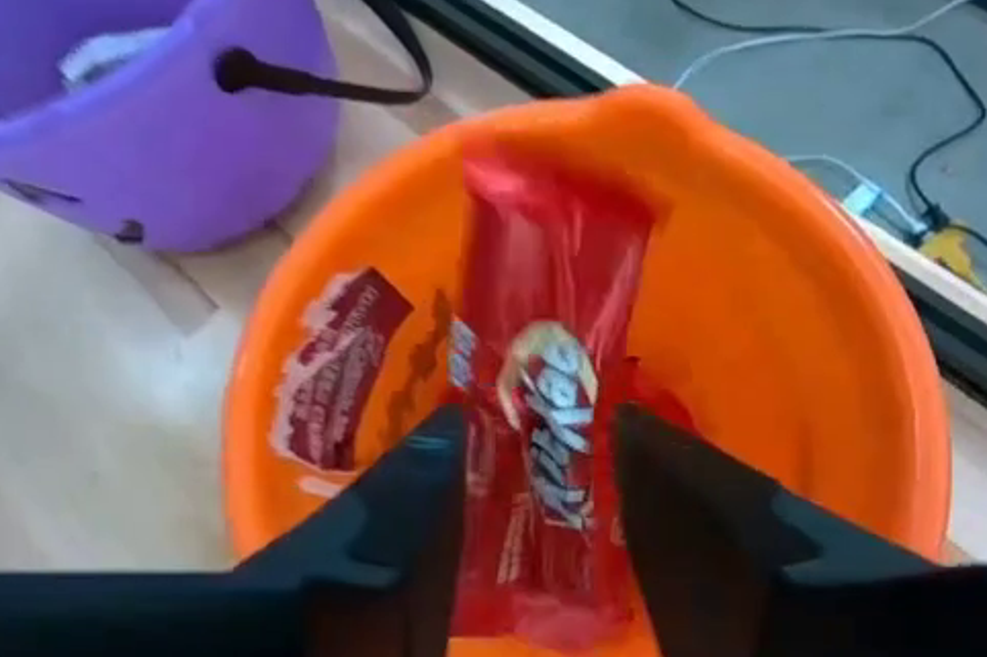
**Which side edge, left or right, could the orange bucket located at (775, 332) reach with the shorter sideways trip?**
right

**Which side of centre, right or left, is the only one the part of the orange bucket located at (775, 332) is present in?**
right

**Which vertical line of a 3x3 composition grid lies closer to the purple bucket located at (164, 162): left or right?**
left

